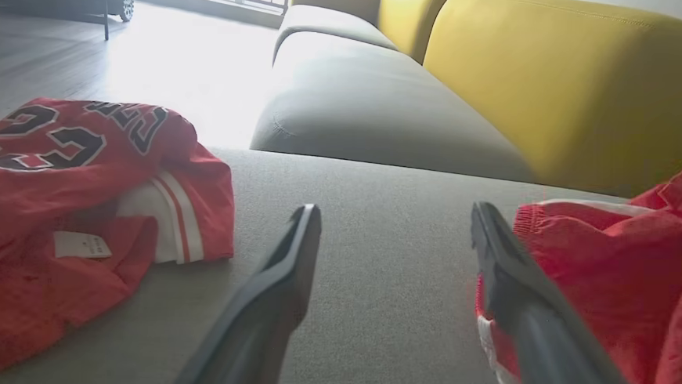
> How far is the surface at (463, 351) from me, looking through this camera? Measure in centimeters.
26.9 cm
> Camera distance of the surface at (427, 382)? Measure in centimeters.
24.8 cm
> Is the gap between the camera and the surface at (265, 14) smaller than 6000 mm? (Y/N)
Y
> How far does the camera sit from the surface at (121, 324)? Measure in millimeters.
253 mm
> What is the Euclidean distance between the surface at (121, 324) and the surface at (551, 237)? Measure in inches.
11.5 in
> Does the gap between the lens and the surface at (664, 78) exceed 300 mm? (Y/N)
Y
